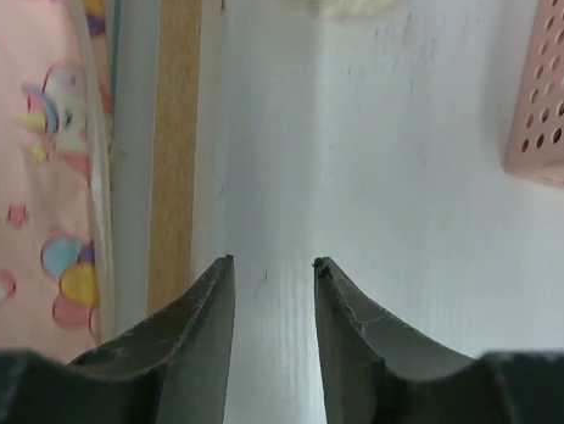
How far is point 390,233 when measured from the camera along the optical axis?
0.29 meters

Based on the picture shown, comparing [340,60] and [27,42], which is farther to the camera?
[340,60]

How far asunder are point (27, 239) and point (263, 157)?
0.555ft

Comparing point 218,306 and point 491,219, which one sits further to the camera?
point 491,219

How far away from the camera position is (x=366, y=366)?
0.229 feet

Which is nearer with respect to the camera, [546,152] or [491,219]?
[546,152]

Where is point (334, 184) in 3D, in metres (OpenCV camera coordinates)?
(0.032, -0.017, 0.288)

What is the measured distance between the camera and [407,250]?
0.957 feet

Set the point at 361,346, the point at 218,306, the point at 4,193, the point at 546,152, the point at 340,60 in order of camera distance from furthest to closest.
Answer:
the point at 340,60
the point at 546,152
the point at 4,193
the point at 218,306
the point at 361,346

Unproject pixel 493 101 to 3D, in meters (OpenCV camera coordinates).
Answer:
(0.134, -0.070, 0.299)

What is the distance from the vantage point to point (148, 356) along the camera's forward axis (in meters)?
0.07

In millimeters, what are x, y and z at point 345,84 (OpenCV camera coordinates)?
(39, -77, 289)

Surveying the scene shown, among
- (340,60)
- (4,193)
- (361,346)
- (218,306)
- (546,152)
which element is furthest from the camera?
(340,60)

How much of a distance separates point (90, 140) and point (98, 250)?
34mm

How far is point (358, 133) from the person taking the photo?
0.29 metres

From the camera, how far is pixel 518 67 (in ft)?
0.99

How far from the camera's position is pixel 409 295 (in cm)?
29.1

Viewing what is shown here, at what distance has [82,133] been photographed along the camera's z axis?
5.72 inches

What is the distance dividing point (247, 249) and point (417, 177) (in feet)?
0.37

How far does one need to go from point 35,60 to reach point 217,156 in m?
0.15

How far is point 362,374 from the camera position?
2.48 inches

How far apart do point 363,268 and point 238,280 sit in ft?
0.25

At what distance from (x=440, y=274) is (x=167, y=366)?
0.25 meters
